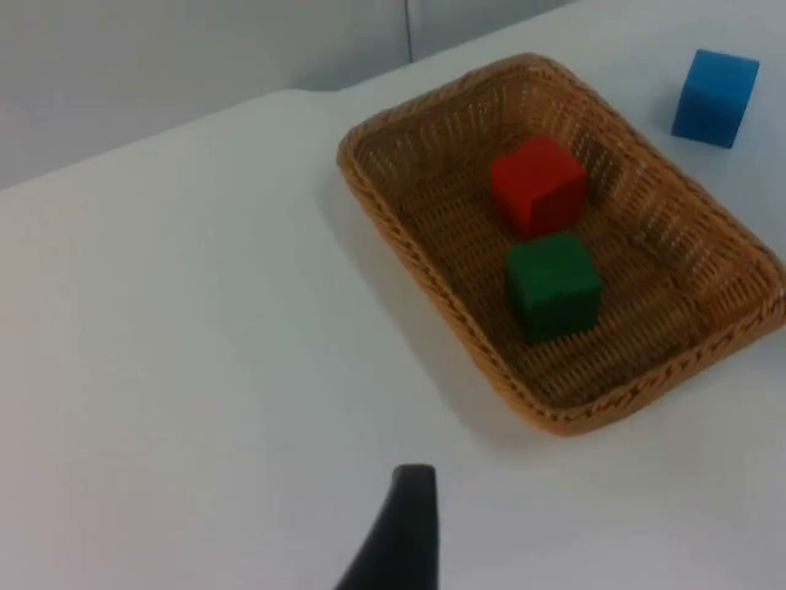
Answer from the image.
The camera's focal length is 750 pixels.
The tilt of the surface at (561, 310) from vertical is 2°.
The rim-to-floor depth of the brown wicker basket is 5.6 centimetres.
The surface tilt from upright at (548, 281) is 89°.
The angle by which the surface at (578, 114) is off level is 70°.
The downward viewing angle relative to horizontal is 55°.
